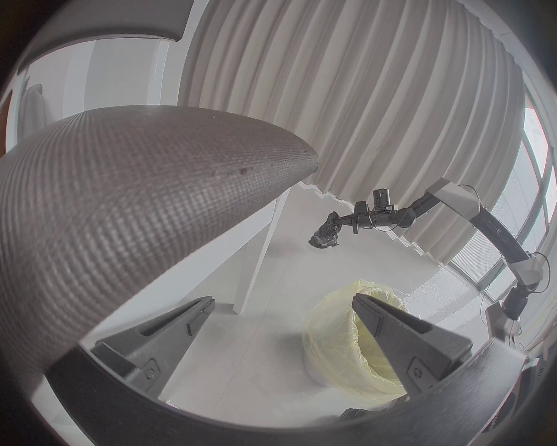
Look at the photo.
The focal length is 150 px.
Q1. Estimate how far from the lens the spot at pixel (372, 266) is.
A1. 73.5 centimetres.

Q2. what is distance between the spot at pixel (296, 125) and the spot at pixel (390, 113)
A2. 67.7 centimetres.

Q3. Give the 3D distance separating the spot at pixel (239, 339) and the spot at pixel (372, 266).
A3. 73.8 centimetres.

